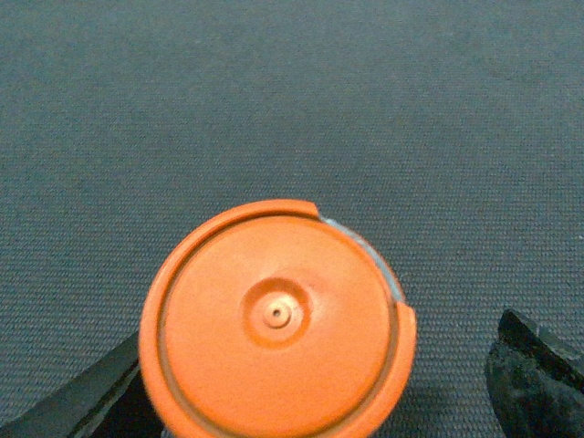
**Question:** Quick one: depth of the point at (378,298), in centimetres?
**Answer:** The camera is 7 centimetres from the point at (378,298).

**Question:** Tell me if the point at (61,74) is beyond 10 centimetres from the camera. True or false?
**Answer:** True

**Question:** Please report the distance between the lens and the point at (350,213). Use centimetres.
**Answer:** Around 17 centimetres.

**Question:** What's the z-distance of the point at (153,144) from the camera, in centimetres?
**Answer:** Estimated at 19 centimetres.

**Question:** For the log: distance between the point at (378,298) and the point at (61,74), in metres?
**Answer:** Roughly 0.26 metres in a straight line.

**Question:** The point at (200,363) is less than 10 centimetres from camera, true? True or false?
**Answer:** True

